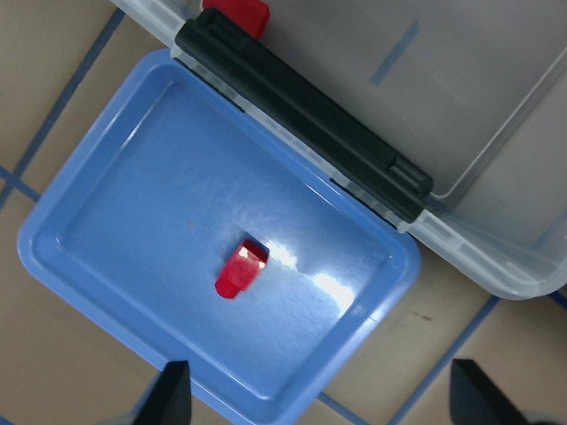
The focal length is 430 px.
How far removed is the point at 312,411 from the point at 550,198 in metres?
0.34

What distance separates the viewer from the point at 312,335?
454 mm

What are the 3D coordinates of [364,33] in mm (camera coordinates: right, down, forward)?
(78, -173, 407)

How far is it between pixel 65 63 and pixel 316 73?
9.76 inches

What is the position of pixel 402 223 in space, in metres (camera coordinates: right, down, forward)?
(0.074, 0.007, 0.262)

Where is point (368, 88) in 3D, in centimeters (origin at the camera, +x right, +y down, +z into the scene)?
(8.4, -12.1, 41.4)

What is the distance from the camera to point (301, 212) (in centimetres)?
43.5

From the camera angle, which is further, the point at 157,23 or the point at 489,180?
the point at 489,180

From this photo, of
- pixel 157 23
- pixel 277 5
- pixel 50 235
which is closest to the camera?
pixel 157 23

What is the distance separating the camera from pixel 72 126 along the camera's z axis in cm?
43.1

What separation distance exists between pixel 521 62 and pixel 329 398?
0.40 metres

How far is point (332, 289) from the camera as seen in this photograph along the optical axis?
1.464 ft

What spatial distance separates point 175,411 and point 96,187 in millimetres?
357

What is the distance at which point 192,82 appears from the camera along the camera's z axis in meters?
0.41

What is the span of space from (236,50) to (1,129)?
0.32m

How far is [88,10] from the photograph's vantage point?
41.4 cm

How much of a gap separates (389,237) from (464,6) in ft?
0.76

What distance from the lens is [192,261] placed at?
44.6 cm

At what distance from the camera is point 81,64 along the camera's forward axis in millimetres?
422

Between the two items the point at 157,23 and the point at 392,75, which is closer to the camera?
the point at 157,23

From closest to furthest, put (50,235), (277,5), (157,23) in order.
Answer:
(157,23), (277,5), (50,235)

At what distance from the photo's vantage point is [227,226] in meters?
0.44
